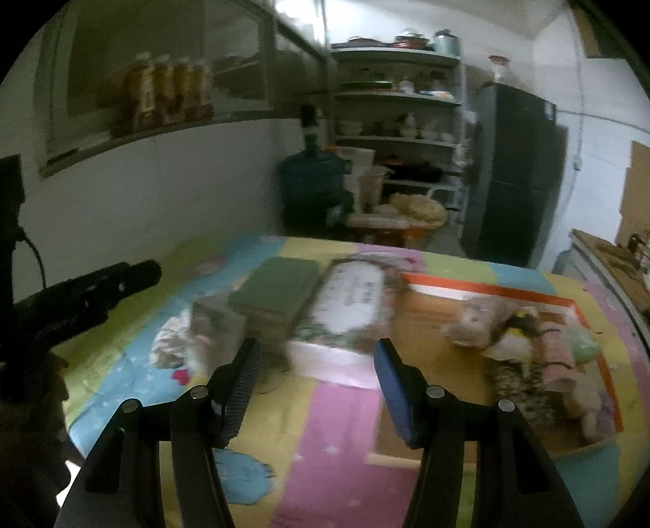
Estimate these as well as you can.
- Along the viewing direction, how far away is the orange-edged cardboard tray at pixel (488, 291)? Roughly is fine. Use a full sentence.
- The orange-edged cardboard tray at pixel (488, 291) has a depth from the camera of 11 inches.
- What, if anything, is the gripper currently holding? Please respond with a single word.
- Nothing
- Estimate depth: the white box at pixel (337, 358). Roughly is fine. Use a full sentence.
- The distance between the lens and the white box at pixel (337, 358) is 8 inches.
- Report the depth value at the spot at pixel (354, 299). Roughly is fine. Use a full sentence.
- From the lens, the spot at pixel (354, 299) is about 9 inches away.
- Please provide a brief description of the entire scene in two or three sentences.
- The image shows a room with a table covered by a multicoloured cloth, on which rest several boxes and an orange-rimmed tray containing assorted small items. Dark gripper jaws extend into the foreground. In the background stand a set of shelves holding kitchenware, a dark refrigerator, and a large water bottle beside a white wall.
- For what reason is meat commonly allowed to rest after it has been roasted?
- To help it retain its juices.
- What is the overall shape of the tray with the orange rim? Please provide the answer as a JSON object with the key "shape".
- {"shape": "rectangular"}
